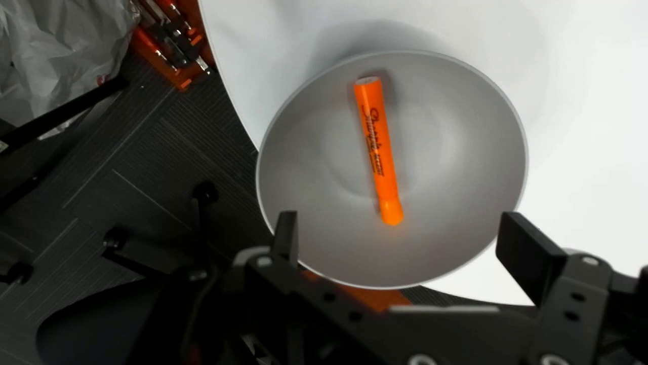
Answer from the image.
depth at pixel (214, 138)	103.3 cm
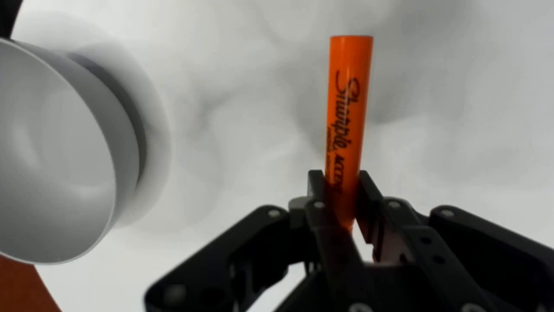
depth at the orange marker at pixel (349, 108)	13.8 cm
